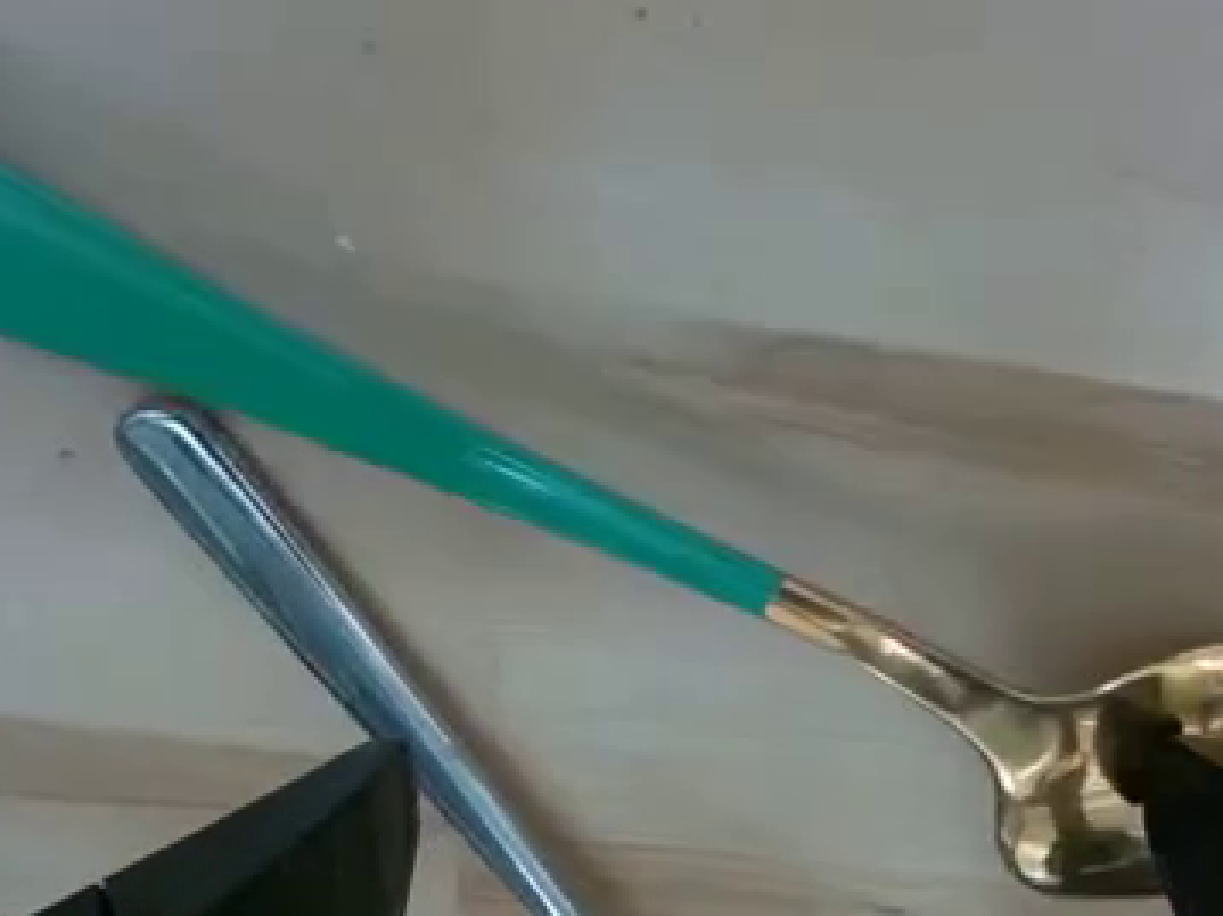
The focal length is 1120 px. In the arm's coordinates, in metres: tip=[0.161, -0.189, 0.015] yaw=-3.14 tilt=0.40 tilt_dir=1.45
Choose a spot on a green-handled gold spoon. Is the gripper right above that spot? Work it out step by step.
Green-handled gold spoon: pixel (640, 531)
Going straight down, the gripper lands at: (809, 618)
Gap right in the picture ≈ -0.019 m
Gap up in the picture ≈ 0.013 m
Picture right, in the arm's axes = (cos(yaw), sin(yaw)) = (cos(-3.14), sin(-3.14)) = (-1.000, -0.002)
Picture up, in the arm's axes = (-sin(yaw), cos(yaw)) = (0.002, -1.000)
Move = gap right × picture right + gap up × picture up = -0.019 × (-1.000, -0.002) + 0.013 × (0.002, -1.000) = (0.019, -0.013) m
Target = tip + move = (0.161, -0.189) + (0.019, -0.013) = (0.180, -0.202) m
Distance to move = √(0.019² + (-0.013)²) = 0.023 m
Lined up (within 0.02 m)? 0.023 ≥ 0.02, so no
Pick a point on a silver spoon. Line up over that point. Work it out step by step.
Silver spoon: pixel (462, 811)
Going straight down, the gripper lands at: (809, 618)
Gap right in the picture ≈ -0.046 m
Gap up in the picture ≈ -0.041 m
Picture right, in the arm's axes = (cos(yaw), sin(yaw)) = (cos(-3.14), sin(-3.14)) = (-1.000, -0.002)
Picture up, in the arm's axes = (-sin(yaw), cos(yaw)) = (0.002, -1.000)
Move = gap right × picture right + gap up × picture up = -0.046 × (-1.000, -0.002) + (-0.041) × (0.002, -1.000) = (0.046, 0.041) m
Target = tip + move = (0.161, -0.189) + (0.046, 0.041) = (0.207, -0.148) m
Distance to move = √(0.046² + 0.041²) = 0.062 m
Lined up to begin with (within 0.02 m)? 0.062 ≥ 0.02, so no
